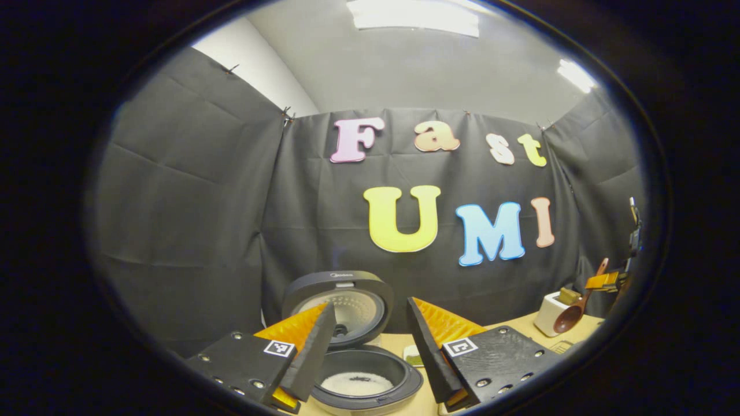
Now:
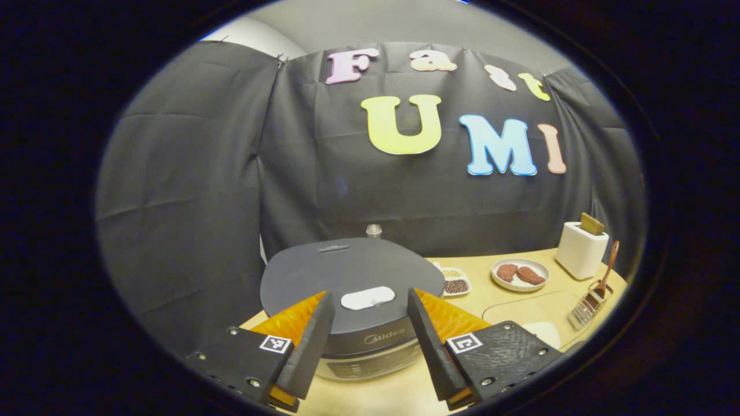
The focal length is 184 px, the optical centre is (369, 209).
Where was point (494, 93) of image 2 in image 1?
[492, 172]
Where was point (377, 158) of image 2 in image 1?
[376, 253]
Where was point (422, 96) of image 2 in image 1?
[423, 187]
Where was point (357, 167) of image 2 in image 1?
[357, 260]
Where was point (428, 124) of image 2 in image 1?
[426, 221]
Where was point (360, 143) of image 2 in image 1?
[361, 238]
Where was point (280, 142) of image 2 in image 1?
[283, 222]
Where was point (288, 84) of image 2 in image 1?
[293, 153]
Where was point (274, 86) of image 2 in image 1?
[279, 152]
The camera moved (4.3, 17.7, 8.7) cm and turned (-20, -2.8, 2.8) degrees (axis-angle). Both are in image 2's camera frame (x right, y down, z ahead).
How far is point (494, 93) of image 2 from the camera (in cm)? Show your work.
Same point in image 1: (492, 172)
Lens distortion: too large to triangulate
Depth by eye ≈ 61.7 cm
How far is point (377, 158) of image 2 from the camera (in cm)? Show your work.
Same point in image 1: (376, 253)
Lens distortion: too large to triangulate
Depth by eye ≈ 76.1 cm
